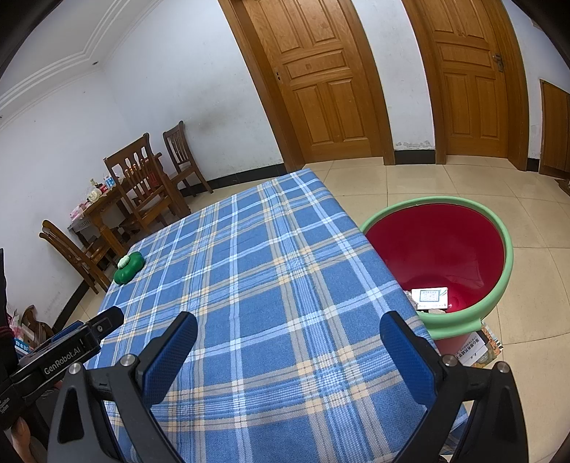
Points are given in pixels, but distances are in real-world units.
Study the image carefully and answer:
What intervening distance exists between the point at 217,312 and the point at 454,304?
47.7 centimetres

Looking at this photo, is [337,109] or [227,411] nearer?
[227,411]

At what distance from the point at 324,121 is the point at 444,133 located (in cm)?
104.1

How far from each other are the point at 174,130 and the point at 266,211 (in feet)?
7.623

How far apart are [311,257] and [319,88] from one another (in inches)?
74.17

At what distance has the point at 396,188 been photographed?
1353 millimetres

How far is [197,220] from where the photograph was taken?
0.511 meters

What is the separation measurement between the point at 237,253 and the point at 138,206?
4.570 feet

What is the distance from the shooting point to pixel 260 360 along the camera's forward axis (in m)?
0.186

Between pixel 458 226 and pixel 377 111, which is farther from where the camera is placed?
pixel 377 111

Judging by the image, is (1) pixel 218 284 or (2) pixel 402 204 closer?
(1) pixel 218 284

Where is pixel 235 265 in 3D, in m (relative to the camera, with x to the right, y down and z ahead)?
(-0.072, 0.049, 0.320)

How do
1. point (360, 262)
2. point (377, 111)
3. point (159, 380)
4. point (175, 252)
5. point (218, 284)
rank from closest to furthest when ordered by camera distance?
point (159, 380)
point (360, 262)
point (218, 284)
point (175, 252)
point (377, 111)

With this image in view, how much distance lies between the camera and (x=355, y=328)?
0.595 feet

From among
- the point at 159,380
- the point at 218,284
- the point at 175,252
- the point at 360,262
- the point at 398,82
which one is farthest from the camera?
the point at 398,82

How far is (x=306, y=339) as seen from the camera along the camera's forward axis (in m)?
0.189

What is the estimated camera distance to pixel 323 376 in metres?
0.154

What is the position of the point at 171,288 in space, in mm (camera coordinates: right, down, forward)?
(-188, 92, 328)

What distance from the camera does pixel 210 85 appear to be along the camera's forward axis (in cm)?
169.9

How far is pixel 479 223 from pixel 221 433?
43.9 cm

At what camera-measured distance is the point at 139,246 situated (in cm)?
53.6

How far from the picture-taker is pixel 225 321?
0.239m

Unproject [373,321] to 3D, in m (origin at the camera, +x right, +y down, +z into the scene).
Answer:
(0.081, 0.080, 0.179)
